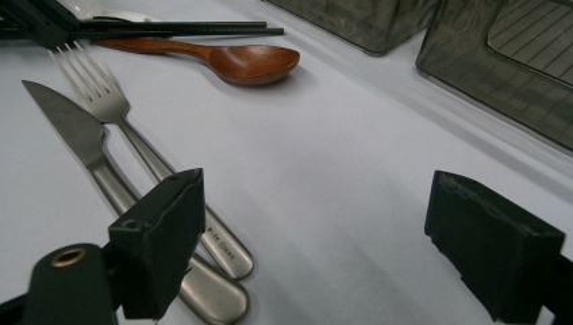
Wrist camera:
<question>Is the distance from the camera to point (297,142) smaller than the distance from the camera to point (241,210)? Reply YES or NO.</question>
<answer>NO</answer>
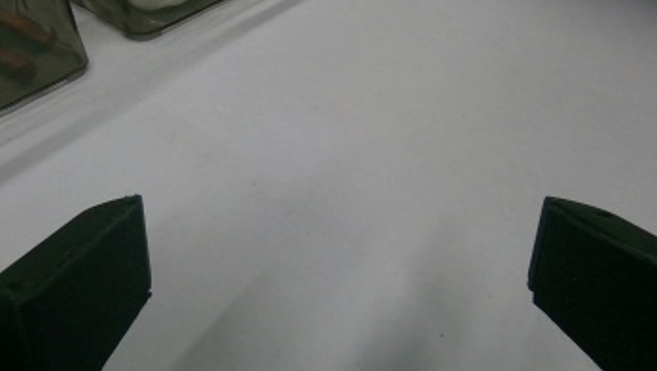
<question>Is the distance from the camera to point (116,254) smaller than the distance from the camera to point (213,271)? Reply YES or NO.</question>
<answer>YES</answer>
